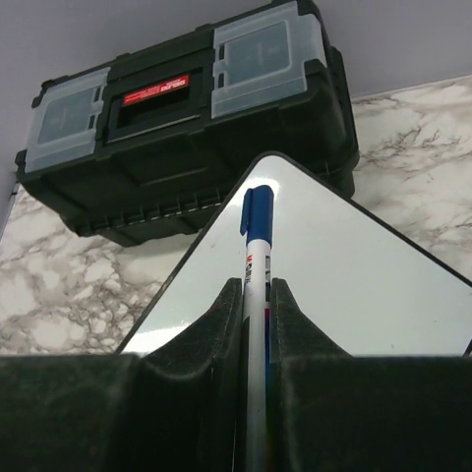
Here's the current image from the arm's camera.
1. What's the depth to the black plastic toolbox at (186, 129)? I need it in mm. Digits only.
408
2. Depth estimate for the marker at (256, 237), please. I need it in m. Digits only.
0.160
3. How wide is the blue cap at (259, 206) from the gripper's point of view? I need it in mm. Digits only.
14
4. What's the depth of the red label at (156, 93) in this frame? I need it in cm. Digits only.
44.8
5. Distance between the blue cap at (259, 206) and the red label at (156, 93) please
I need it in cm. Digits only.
34.1
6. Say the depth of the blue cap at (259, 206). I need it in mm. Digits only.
174
